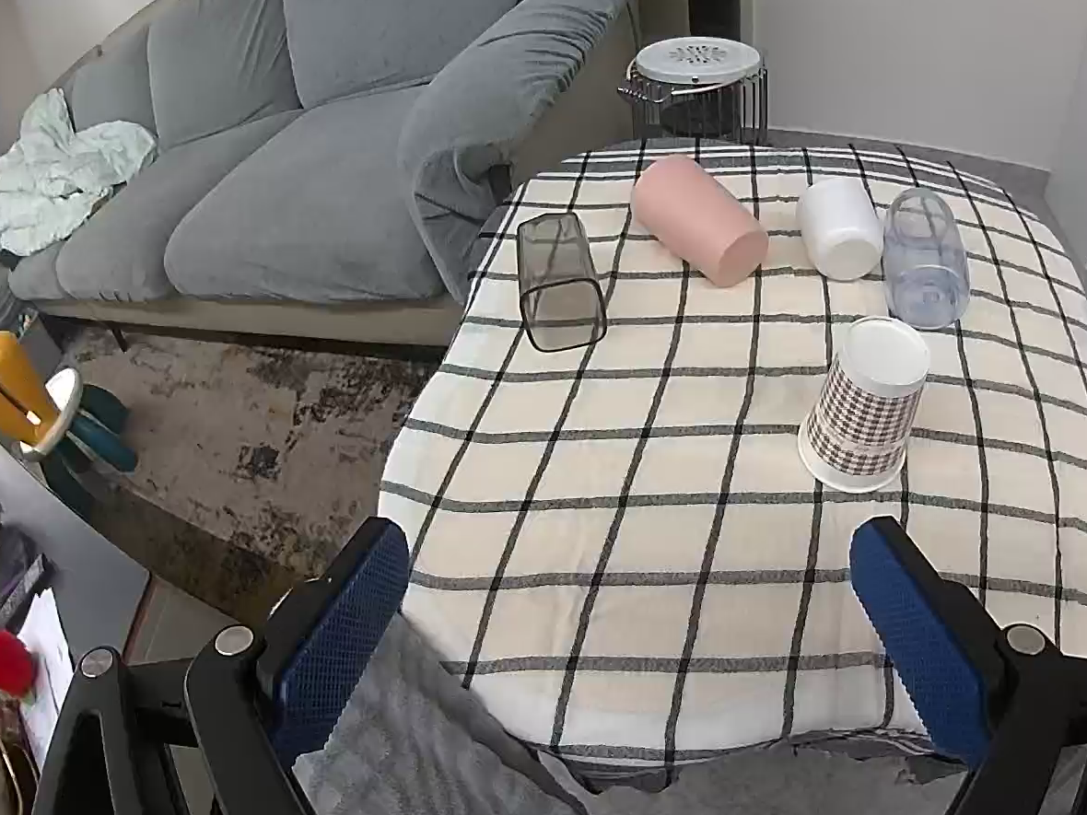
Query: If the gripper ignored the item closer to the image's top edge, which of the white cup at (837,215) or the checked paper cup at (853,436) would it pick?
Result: The checked paper cup.
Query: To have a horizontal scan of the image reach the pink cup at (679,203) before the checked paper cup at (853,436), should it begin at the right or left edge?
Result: Left.
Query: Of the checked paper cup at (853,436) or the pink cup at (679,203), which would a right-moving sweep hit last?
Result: The checked paper cup.
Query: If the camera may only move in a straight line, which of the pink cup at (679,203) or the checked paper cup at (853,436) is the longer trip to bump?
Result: The pink cup.
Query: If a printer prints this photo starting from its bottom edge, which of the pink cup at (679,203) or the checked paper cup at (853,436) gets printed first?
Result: The checked paper cup.
